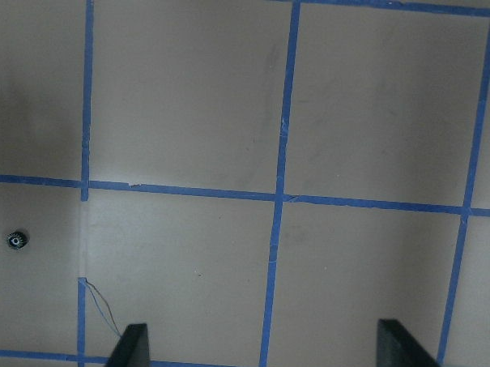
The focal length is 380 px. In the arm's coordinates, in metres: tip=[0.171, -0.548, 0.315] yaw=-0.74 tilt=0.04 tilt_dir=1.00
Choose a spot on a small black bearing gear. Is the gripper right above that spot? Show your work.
Small black bearing gear: at (17, 239)
Where the gripper would land: (244, 221)
Offset right in the image ≈ -0.289 m
Offset up in the image ≈ -0.015 m
Image right, in the arm's axes = (cos(yaw), sin(yaw)) = (cos(-0.74), sin(-0.74)) = (0.738, -0.674)
Image up, in the arm's axes = (-sin(yaw), cos(yaw)) = (0.674, 0.738)
Move = offset right · image right + offset up · image up = -0.289 · (0.738, -0.674) + (-0.015) · (0.674, 0.738) = (-0.223, 0.184) m
New position = tip + move = (0.171, -0.548) + (-0.223, 0.184) = (-0.052, -0.364) m
Distance to move = √((-0.223)² + 0.184²) = 0.289 m
Lined up (within 0.02 m)? 0.289 ≥ 0.02, so no
